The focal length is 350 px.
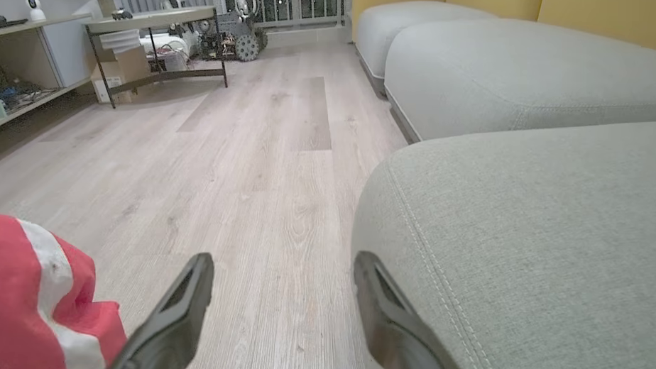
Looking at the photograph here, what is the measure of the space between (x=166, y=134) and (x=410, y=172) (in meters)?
1.448

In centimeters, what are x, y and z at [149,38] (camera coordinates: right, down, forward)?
(-129.1, -106.2, 249.0)

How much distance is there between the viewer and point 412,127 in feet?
4.092

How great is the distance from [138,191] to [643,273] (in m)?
1.233

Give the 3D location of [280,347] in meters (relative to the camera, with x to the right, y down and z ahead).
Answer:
(-0.086, 0.300, 0.631)

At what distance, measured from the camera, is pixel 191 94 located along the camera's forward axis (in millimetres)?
2233

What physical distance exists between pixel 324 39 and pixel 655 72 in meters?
3.204

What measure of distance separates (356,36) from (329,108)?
46.02 inches

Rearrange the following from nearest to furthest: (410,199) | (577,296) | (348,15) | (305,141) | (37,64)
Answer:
(577,296) → (410,199) → (305,141) → (37,64) → (348,15)

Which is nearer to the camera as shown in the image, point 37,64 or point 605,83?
point 605,83

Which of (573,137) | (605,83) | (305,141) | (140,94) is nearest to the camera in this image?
(573,137)

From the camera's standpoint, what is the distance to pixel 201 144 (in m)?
1.499

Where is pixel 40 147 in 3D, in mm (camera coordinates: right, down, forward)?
(-1386, -182, 1554)

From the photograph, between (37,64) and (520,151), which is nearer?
(520,151)

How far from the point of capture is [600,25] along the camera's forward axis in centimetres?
127.1

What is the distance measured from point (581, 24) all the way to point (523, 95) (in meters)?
0.901

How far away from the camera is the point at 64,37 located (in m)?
1.832

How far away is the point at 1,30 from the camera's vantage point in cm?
146.0

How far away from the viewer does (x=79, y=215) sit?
103.0 cm

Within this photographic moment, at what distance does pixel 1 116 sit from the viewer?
141.4cm

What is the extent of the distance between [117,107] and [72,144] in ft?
1.932

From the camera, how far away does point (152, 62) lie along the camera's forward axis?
251.1 cm
